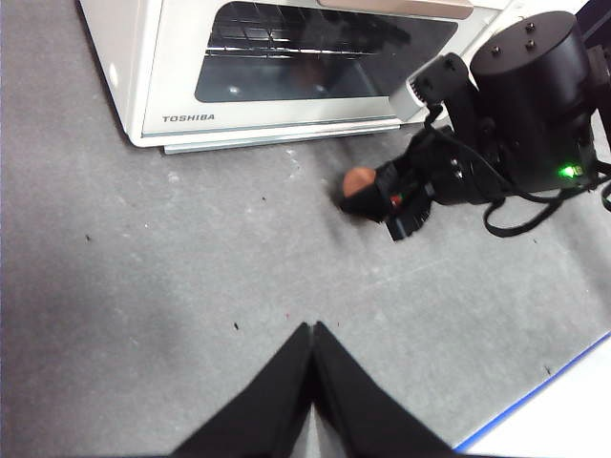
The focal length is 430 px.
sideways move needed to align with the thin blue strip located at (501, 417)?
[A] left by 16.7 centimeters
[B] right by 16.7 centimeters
B
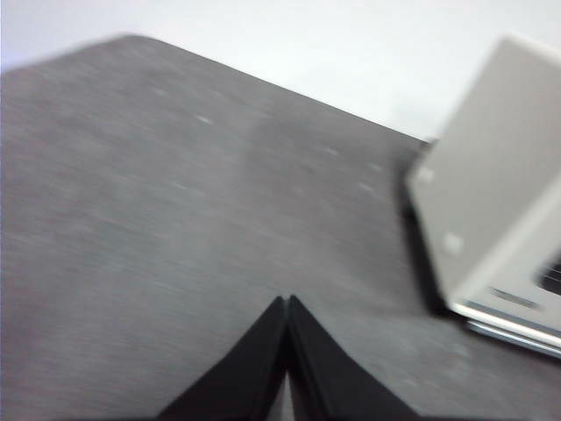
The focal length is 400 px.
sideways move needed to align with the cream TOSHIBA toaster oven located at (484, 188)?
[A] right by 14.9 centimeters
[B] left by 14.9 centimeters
A
